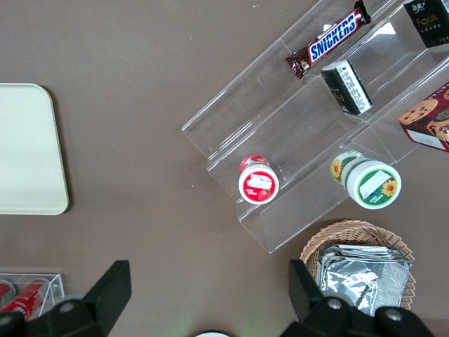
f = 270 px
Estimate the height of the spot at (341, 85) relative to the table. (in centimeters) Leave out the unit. 13.9
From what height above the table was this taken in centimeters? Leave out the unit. 52.4
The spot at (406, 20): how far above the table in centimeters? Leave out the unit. 7.0
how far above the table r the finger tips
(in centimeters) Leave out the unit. 38.9
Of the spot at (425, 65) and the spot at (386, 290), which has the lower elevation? spot at (386, 290)
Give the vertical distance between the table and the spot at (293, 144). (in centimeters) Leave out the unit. 7.6
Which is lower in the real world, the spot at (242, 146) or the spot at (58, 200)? spot at (58, 200)
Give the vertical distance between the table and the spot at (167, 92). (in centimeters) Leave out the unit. 0.0
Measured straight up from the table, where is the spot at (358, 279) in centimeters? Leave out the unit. 8.4
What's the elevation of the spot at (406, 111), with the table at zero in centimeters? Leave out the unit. 14.9
